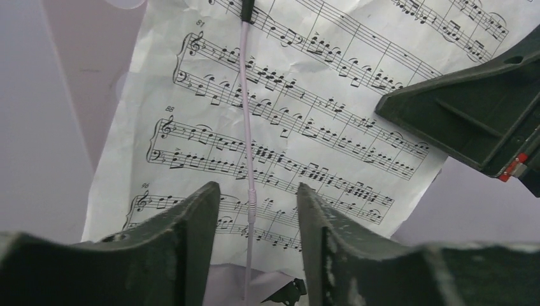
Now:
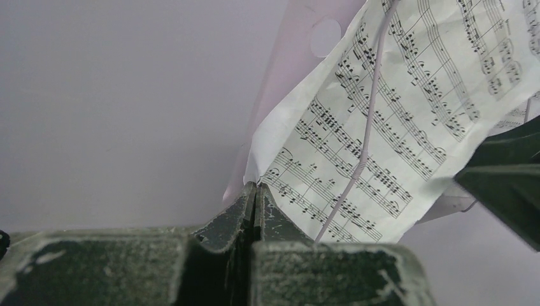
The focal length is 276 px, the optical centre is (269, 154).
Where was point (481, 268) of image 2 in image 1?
[489, 218]
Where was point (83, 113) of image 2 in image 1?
[29, 202]
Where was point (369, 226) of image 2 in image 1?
hidden
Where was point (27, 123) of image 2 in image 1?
out of view
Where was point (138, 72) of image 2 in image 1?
[72, 144]
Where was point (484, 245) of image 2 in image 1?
[484, 195]
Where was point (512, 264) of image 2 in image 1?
[516, 206]
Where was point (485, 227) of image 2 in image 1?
[479, 176]
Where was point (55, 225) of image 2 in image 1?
out of view
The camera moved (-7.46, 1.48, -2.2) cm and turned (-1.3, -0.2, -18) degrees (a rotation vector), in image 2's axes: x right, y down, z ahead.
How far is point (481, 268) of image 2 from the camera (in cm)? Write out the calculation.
In image 1: (489, 218)
Lens distortion: small
Corrected for the turn = (489, 218) rotated by (1.3, 0.2, 18) degrees = (459, 276)
Parallax in x = 459 - 481 = -22 px
Pixels from centre = 459 - 269 = 190 px
Depth = (focal length * move right - pixels from centre * move ahead) / parallax = (276 * (-7.46) - 190 * (-2.2)) / (-22) = (-2058.96 - (-418)) / (-22) = -1640.96 / (-22) = 74.6 cm
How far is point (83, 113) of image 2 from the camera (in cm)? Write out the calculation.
In image 1: (29, 202)
Lens distortion: small
Corrected for the turn = (29, 202) rotated by (1.3, 0.2, 18) degrees = (29, 120)
Parallax in x = 29 - 83 = -54 px
Pixels from centre = 29 - 269 = -240 px
Depth = (focal length * move right - pixels from centre * move ahead) / parallax = (276 * (-7.46) - (-240) * (-2.2)) / (-54) = (-2058.96 - 528) / (-54) = -2586.96 / (-54) = 47.9 cm
